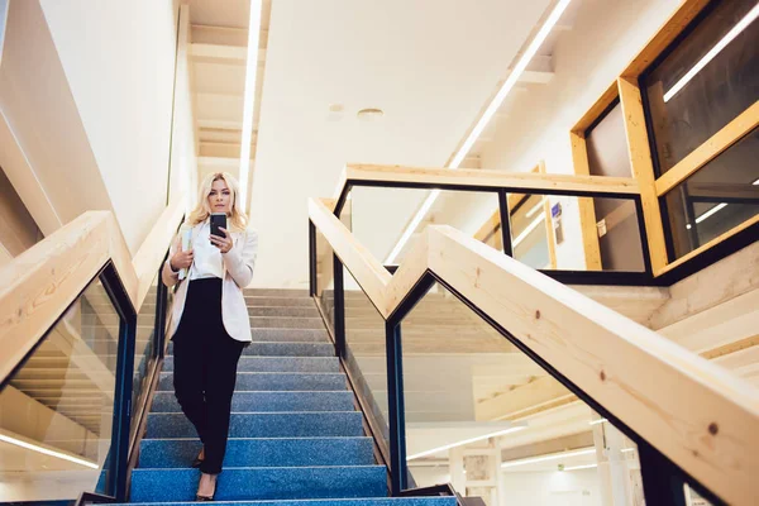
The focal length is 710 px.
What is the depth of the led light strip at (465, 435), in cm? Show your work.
Opposite edges: (406, 455), (526, 425)
Physical span ≈ 38.1 cm
Apparent span = √((526 - 406)² + (455 - 425)²) = 124 px
Distance = focal length · physical span / apparent span = 710 · 38.1 / 124 = 218.2 cm
